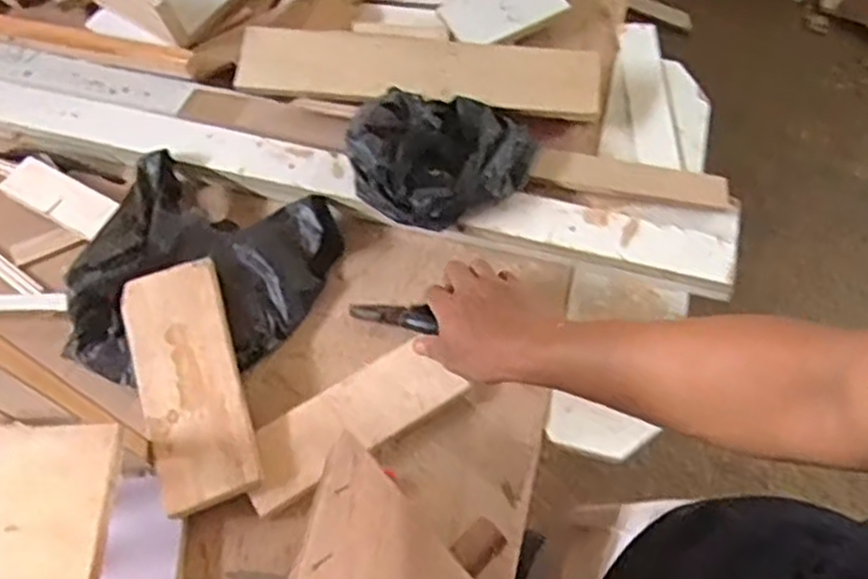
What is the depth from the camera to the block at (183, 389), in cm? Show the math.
Edge pixels: (160, 271), (218, 503)
Actual size across the view: about 21.5 cm
Size in pixels = sqrt((218 - 160)^2 + (503 - 271)^2) = 239 px
Focal length: about 760 px
Depth = focal length * actual size / size in pixels = 760 * 21.5 / 239 = 68.4 cm
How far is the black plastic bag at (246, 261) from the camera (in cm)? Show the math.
Edge pixels: (69, 268), (332, 268)
Actual size across the view: about 25.8 cm
Size in pixels = 332 - 69 = 263 px
Depth = focal length * actual size / size in pixels = 760 * 25.8 / 263 = 74.6 cm
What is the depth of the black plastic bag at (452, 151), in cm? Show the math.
Edge pixels: (345, 150), (538, 150)
Actual size across the view: about 20.0 cm
Size in pixels = 538 - 345 = 193 px
Depth = focal length * actual size / size in pixels = 760 * 20.0 / 193 = 78.8 cm
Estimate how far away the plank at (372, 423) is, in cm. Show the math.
Edge pixels: (252, 505), (457, 375)
Actual size across the view: about 21.7 cm
Size in pixels = sqrt((457 - 252)^2 + (505 - 375)^2) = 243 px
Depth = focal length * actual size / size in pixels = 760 * 21.7 / 243 = 67.9 cm
